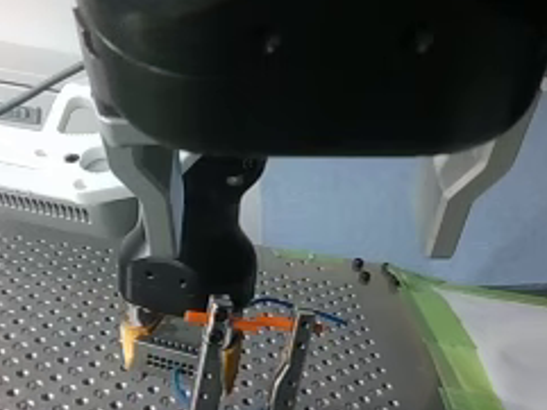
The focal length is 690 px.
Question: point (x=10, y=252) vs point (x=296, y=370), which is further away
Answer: Point (x=10, y=252).

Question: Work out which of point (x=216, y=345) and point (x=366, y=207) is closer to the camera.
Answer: Point (x=216, y=345).

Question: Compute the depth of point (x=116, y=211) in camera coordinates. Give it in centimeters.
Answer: 25.1cm.

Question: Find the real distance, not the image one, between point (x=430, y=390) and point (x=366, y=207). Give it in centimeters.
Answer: 37.1cm.

